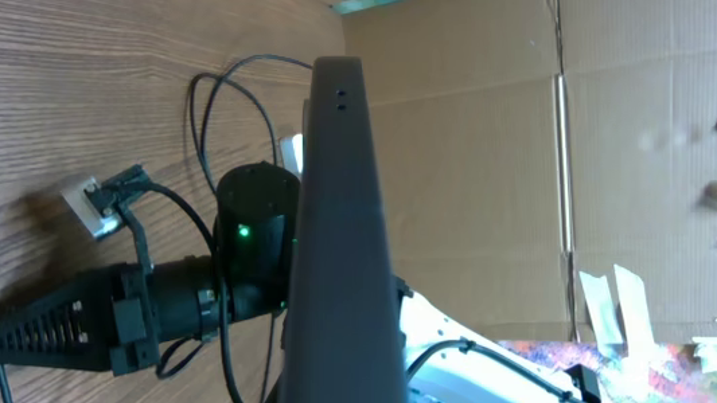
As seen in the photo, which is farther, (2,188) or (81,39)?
(81,39)

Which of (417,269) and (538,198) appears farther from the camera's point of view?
(417,269)

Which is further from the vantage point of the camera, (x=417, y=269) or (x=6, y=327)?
(x=417, y=269)

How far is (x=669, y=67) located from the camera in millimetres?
861

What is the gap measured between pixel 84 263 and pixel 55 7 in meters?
0.205

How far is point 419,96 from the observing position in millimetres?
1008

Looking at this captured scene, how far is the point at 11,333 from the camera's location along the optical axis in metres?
0.259

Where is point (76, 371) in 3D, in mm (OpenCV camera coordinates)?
(-219, 131, 322)

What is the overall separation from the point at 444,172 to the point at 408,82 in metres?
0.221

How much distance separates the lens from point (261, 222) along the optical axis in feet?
0.893

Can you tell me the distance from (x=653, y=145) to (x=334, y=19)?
0.706 metres

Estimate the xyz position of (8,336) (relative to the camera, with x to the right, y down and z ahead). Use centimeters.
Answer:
(-21.9, 8.5, 26.0)

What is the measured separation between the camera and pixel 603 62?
0.890 m

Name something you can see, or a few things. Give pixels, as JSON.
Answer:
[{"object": "phone", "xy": [339, 231]}]

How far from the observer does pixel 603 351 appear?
101.4 cm

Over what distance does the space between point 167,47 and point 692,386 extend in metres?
1.218

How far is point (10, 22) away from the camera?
306 millimetres

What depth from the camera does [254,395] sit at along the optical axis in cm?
7.0
